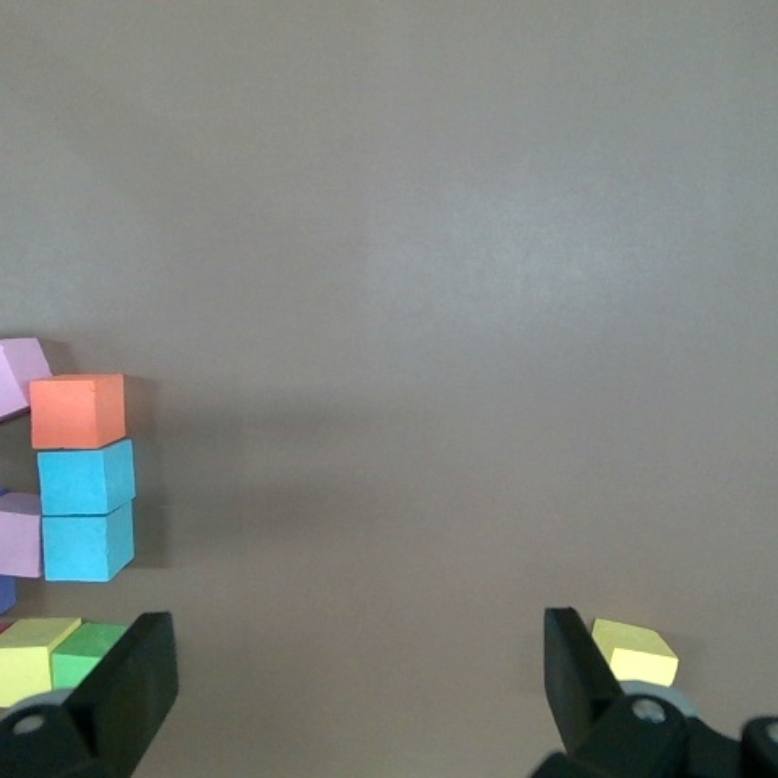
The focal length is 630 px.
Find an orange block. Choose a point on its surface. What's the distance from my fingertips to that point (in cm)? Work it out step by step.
Where the fingertips would meet: at (361, 619), depth ≈ 16.4 cm
Orange block: at (76, 409), depth ≈ 55.8 cm
Ahead = object depth - fingertip depth = 55.8 - 16.4 = 39.4 cm
Right of the fingertips ≈ -28.0 cm
Down from the fingertips ≈ -4.4 cm
Straight-line distance = √(ahead² + right² + down²) = √(39.4² + (-28.0)² + (-4.4)²) = 48.5 cm
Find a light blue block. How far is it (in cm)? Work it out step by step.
Location: (80, 482)
Edge pixels: (85, 451), (90, 514)
Span in pixels = √((90 - 85)² + (514 - 451)²) = 63 px
True span ≈ 5.8 cm
Depth = focal length · true span / span in pixels = 630 · 5.8 / 63 = 58.0 cm
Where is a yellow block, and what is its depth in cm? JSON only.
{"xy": [18, 673], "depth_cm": 58.5}
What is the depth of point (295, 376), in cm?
61.1
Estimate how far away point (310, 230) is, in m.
0.595
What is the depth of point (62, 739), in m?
0.099
